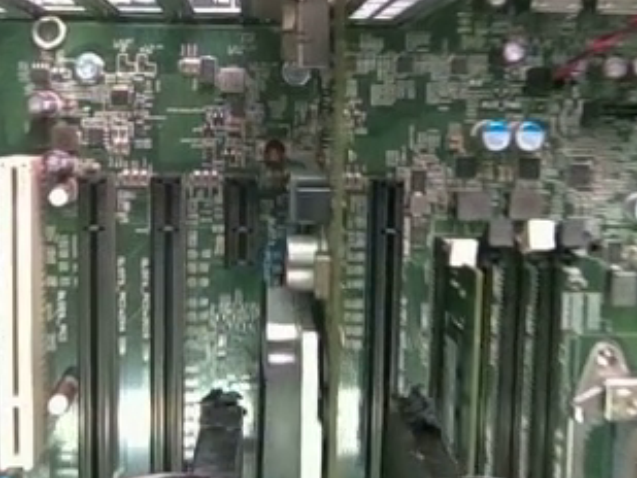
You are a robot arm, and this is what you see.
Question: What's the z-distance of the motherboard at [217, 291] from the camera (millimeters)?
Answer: roughly 235mm

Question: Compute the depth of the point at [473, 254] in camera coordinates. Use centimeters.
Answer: roughly 22.1cm

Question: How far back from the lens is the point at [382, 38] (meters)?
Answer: roughly 0.229m

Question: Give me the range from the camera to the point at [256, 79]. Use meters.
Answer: roughly 0.227m

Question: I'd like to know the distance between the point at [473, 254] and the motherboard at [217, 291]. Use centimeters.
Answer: roughly 7.3cm

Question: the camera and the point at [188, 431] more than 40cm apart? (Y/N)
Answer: N

